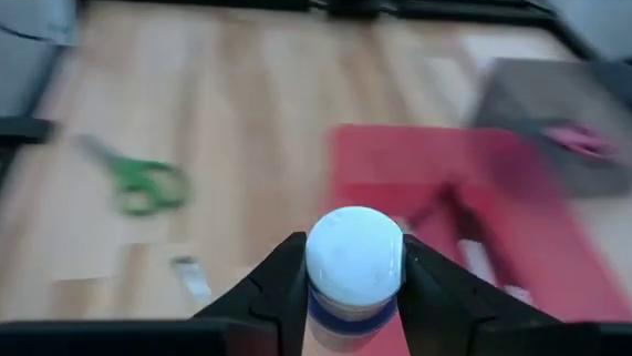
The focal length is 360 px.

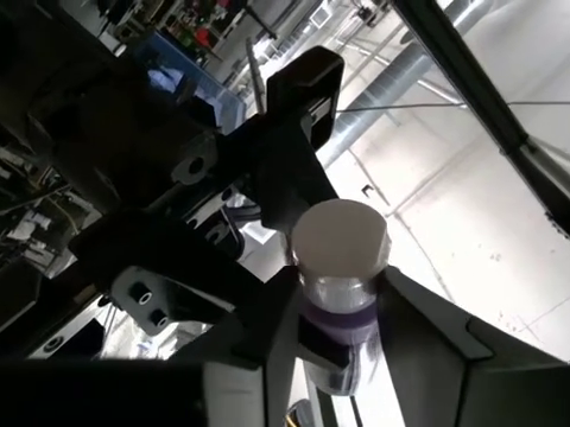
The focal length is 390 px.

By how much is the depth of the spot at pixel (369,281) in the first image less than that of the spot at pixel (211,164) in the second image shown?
3.0 inches

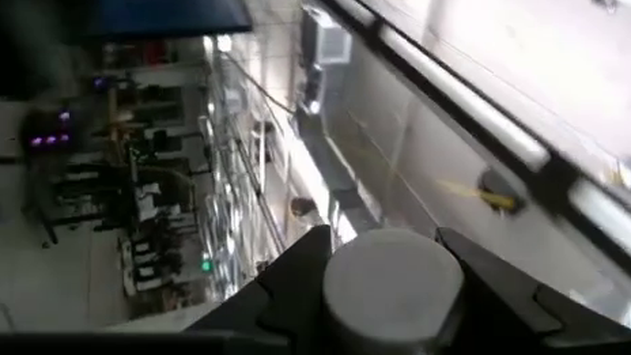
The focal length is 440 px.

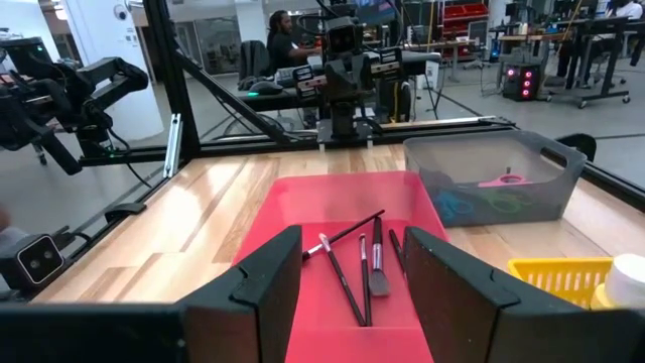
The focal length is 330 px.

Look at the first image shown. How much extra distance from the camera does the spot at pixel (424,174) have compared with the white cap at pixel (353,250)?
10.5 inches

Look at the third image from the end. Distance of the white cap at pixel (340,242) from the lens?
4.0 inches

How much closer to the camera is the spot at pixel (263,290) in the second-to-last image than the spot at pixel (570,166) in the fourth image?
12.2 inches

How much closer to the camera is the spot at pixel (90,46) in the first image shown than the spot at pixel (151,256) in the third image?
192.2 inches

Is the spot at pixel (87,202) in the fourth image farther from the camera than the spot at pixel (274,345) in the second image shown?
yes

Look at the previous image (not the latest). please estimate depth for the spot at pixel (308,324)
2.7 inches

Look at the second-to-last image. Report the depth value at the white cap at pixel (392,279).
3.3 inches

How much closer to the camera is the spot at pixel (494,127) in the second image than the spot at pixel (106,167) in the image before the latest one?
184.5 inches

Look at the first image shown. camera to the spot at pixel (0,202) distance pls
11.4 inches

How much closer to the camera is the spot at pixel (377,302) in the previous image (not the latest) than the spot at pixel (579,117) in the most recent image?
144.3 inches

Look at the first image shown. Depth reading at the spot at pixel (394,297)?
3.7 inches

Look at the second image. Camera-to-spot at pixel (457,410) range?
2.3 inches

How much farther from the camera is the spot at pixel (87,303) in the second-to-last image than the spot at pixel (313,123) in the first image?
185.7 inches

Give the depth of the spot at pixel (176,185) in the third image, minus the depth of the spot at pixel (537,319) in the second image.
126.4 inches

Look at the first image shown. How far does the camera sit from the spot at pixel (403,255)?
3.5 inches

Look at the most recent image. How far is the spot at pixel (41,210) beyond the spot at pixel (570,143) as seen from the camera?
81.4 inches

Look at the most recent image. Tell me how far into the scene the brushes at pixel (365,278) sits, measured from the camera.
13.1 inches

